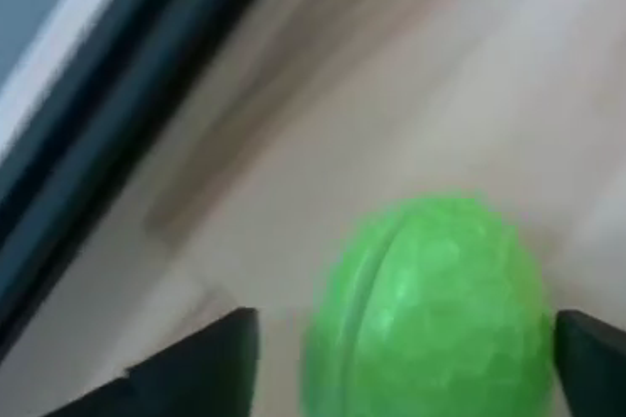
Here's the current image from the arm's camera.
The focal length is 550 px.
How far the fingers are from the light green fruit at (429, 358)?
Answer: 0.9cm
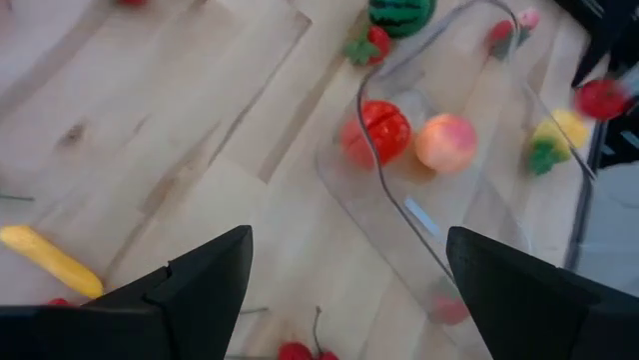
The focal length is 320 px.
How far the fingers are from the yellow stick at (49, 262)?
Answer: 19.5cm
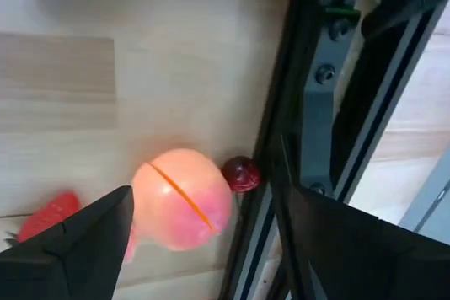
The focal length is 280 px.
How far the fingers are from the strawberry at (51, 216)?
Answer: 9.4cm
